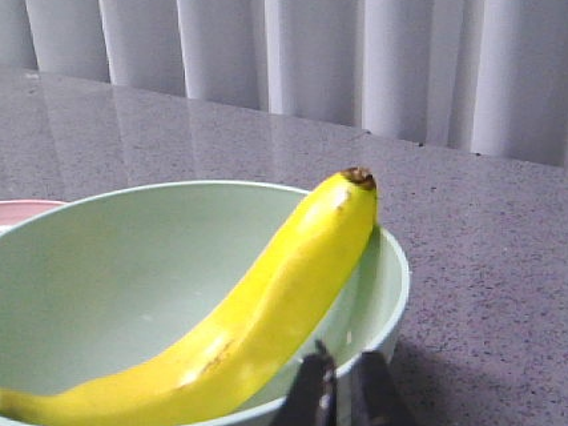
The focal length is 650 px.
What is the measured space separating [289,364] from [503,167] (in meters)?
0.399

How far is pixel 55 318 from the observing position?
13.34 inches

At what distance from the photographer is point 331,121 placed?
2.543ft

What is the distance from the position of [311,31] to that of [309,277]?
0.500m

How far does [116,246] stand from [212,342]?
9.5 cm

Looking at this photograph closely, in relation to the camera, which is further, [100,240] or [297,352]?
[100,240]

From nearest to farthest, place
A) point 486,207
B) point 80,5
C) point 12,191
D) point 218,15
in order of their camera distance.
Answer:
point 486,207
point 12,191
point 218,15
point 80,5

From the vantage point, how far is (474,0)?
62.8 centimetres

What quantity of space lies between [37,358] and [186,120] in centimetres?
51.6

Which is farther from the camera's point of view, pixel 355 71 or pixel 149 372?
pixel 355 71

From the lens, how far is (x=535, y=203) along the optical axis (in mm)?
550

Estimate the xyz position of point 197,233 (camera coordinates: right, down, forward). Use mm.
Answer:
(-48, 12, 369)

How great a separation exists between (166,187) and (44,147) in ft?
1.356

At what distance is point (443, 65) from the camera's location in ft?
2.209

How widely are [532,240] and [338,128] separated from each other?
0.320 meters

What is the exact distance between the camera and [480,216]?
1.738 feet

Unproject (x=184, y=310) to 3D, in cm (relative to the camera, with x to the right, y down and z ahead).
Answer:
(-5.5, 5.4, 36.7)

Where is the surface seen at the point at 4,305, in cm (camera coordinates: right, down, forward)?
(-12.9, 4.3, 31.5)

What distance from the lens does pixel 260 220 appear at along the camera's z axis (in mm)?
359

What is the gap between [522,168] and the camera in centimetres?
62.1

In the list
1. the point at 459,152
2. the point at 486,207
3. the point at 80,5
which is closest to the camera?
the point at 486,207

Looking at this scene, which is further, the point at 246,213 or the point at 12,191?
the point at 12,191

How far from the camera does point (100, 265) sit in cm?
35.9
